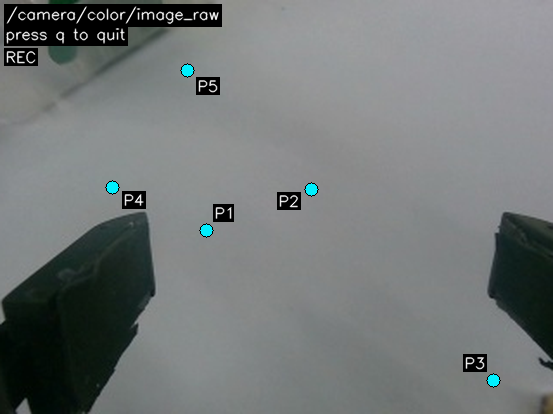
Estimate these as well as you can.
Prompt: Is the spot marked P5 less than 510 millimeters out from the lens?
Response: yes

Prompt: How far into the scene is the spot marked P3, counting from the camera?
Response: Its depth is about 148 millimeters.

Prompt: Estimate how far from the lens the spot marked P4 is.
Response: 218 millimeters from the camera.

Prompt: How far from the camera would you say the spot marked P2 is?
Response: About 205 millimeters from the camera.

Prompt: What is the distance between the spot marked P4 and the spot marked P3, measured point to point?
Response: The distance is about 210 millimeters.

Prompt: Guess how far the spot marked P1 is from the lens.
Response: About 198 millimeters from the camera.

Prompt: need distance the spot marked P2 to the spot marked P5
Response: That's roughly 134 millimeters.

